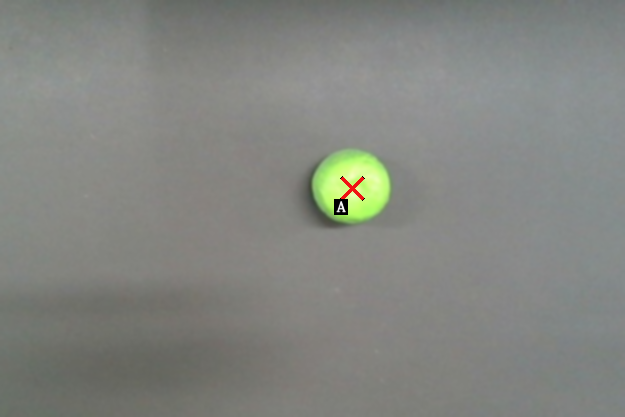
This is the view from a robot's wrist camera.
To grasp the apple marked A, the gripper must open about 8cm.
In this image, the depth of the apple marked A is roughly 47cm.
